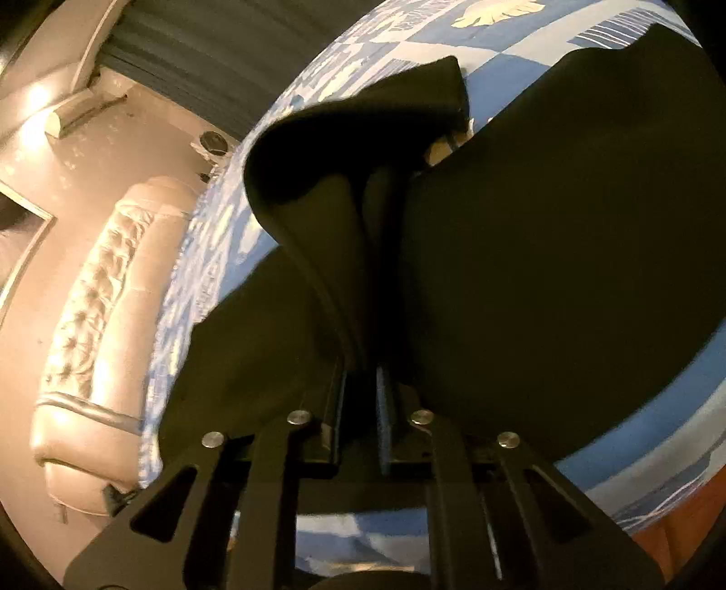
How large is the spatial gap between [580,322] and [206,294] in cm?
54.0

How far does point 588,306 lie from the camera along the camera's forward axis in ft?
0.232

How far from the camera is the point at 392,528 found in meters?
0.089

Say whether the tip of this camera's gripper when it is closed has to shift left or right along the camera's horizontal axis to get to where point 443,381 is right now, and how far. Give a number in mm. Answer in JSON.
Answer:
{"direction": "right", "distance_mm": 31}

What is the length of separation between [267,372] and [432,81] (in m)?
0.240

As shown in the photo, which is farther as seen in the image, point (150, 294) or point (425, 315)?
point (150, 294)

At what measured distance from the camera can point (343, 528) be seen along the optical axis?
10.4 cm

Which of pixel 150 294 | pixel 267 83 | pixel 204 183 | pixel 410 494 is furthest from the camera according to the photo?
pixel 267 83

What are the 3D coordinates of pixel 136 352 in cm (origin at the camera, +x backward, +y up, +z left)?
(-87.7, -25.3, 96.4)

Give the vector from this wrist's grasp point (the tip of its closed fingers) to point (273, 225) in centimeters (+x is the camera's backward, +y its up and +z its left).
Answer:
(-0.3, 7.1, 4.6)

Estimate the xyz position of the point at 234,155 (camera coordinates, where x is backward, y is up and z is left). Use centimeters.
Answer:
(-130.7, 77.1, 72.3)

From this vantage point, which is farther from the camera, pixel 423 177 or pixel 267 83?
pixel 267 83

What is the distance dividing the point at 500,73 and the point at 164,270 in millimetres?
1532

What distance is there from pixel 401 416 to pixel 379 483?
0.048m

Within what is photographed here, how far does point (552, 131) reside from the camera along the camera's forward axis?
0.304 ft

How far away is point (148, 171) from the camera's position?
1.593m

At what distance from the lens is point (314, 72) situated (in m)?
0.747

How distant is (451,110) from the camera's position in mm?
139

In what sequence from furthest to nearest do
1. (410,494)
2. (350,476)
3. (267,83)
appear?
(267,83)
(350,476)
(410,494)

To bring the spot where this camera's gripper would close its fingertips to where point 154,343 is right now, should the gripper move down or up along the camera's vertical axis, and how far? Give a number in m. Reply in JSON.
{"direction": "down", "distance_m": 0.185}

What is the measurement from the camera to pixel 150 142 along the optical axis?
5.668ft

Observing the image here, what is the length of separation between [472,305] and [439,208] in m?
0.054

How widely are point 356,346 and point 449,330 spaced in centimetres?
3.9

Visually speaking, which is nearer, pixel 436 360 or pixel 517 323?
pixel 517 323

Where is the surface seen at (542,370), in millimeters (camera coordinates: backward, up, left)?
(-78, -26, -61)

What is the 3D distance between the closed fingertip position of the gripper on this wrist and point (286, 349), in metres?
0.070

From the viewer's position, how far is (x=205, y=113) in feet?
6.920
